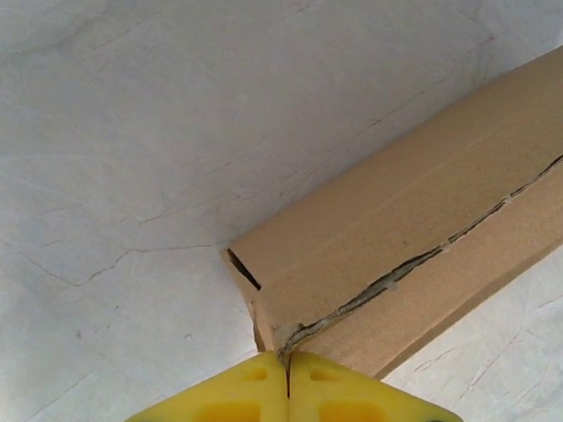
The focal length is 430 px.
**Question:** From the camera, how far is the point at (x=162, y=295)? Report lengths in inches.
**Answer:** ~9.8 inches

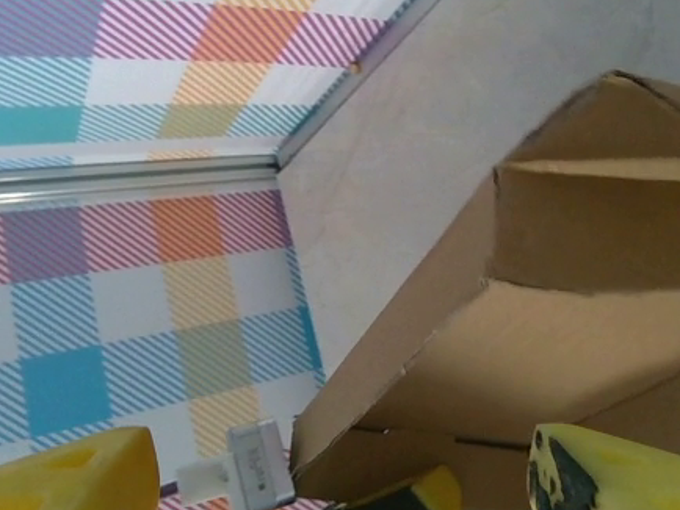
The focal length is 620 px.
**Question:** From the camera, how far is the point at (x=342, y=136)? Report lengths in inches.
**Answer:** ~26.3 inches

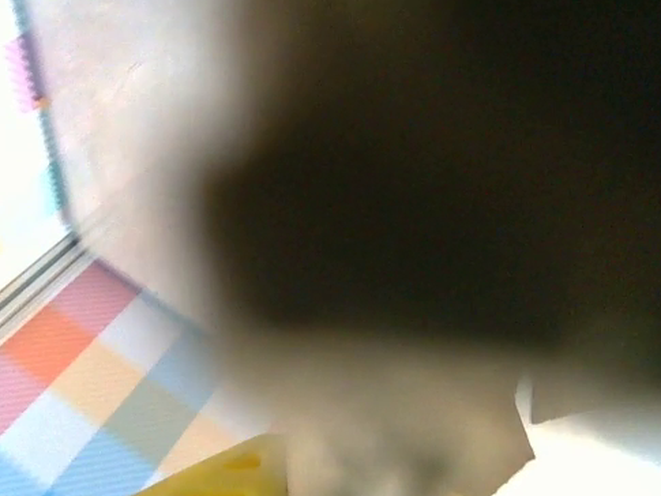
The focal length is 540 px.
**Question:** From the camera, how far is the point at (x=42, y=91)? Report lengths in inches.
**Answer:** ~20.3 inches

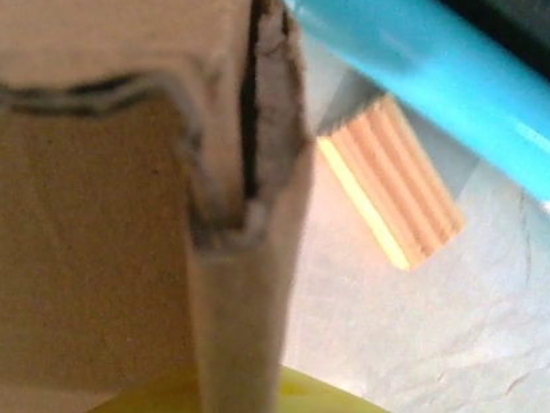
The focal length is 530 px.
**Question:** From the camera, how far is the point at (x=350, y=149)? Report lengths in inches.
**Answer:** ~7.4 inches

